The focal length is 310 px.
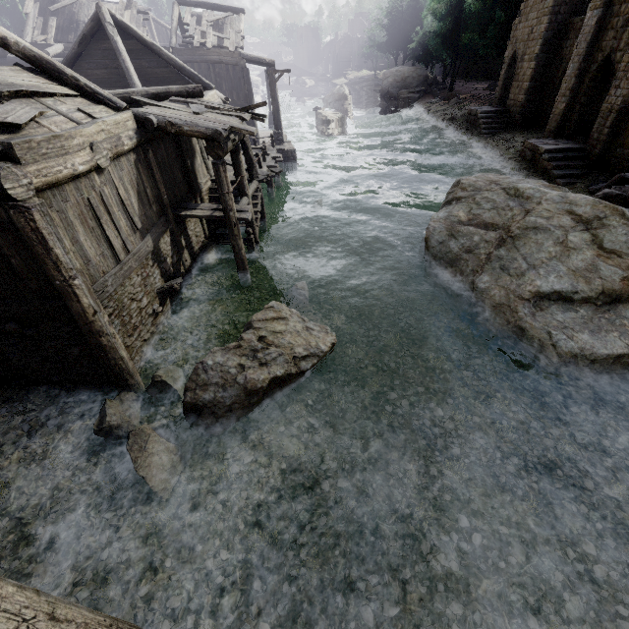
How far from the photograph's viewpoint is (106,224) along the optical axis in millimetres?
7539

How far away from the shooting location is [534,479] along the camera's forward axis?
6.50 meters

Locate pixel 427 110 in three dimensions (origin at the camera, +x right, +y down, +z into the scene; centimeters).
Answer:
(1343, -2434, 3753)

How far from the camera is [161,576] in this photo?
539 centimetres

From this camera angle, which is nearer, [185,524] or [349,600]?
[349,600]

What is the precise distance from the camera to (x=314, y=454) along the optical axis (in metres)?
7.06

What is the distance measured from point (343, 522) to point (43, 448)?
665 centimetres

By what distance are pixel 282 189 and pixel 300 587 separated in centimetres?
2045

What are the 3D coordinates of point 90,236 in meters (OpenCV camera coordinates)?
(-5.07, -1.77, 7.13)

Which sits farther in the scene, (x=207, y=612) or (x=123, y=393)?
(x=123, y=393)

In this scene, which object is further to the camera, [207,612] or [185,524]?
[185,524]

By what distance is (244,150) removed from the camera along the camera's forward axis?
44.4ft

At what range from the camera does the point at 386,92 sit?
47.2 meters

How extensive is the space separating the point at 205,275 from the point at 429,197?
552 inches

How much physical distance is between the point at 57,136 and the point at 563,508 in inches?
488

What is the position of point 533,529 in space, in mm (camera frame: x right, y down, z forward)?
(4061, 3988, 5840)

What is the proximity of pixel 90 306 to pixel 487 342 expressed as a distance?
10.5 m

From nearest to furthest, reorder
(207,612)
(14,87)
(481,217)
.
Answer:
(207,612)
(14,87)
(481,217)

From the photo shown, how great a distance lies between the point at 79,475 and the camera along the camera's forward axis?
21.6 feet

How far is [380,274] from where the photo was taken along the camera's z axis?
12.7 metres

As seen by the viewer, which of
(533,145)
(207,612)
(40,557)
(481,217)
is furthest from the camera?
(533,145)

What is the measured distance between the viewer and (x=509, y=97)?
26750 mm

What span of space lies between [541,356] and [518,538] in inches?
179
